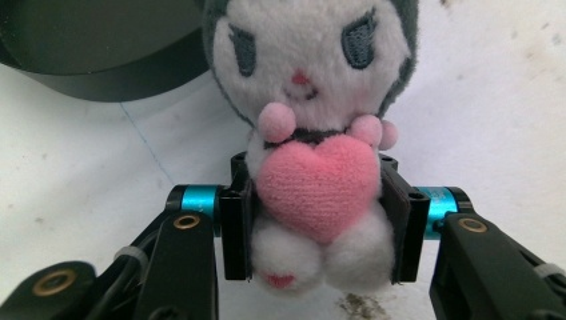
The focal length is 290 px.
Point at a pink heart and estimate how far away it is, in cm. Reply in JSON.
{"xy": [317, 182], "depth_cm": 6.1}
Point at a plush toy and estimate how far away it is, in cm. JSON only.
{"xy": [311, 58], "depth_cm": 5.9}
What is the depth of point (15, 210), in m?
0.132
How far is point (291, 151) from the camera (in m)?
0.063
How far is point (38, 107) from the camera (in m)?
0.145
